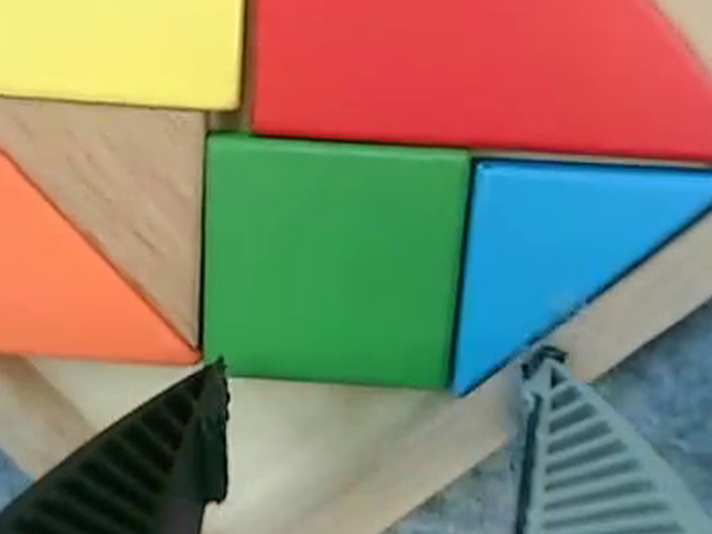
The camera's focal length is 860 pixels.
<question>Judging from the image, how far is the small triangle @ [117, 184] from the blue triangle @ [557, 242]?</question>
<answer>About 6.1 cm, straight-line.</answer>
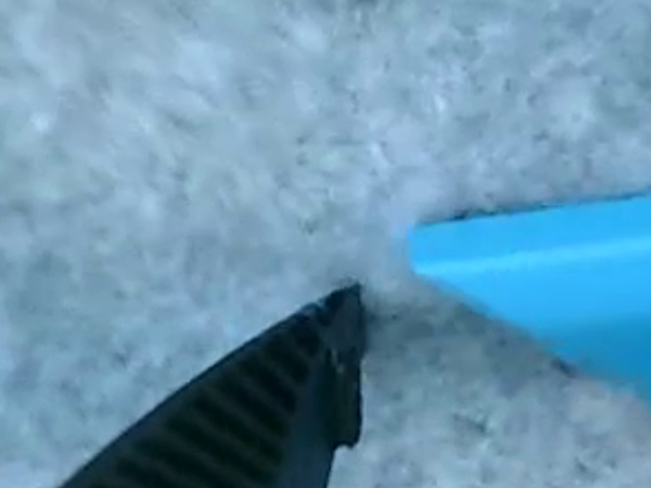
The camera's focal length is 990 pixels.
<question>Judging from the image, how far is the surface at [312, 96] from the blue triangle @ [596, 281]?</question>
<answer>About 3.7 cm, straight-line.</answer>
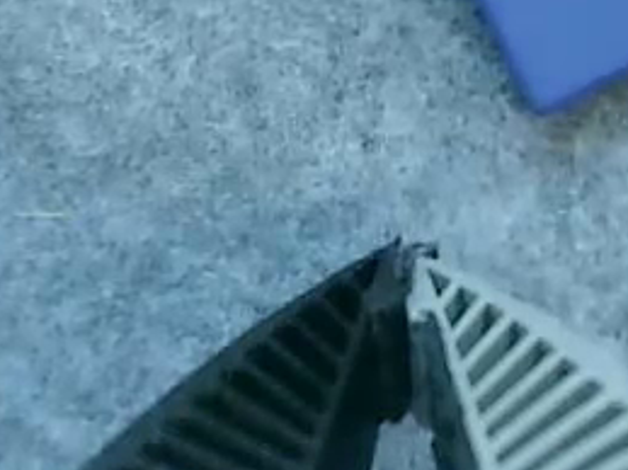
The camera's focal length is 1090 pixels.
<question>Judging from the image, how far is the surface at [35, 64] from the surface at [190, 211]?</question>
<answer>About 2.9 cm, straight-line.</answer>
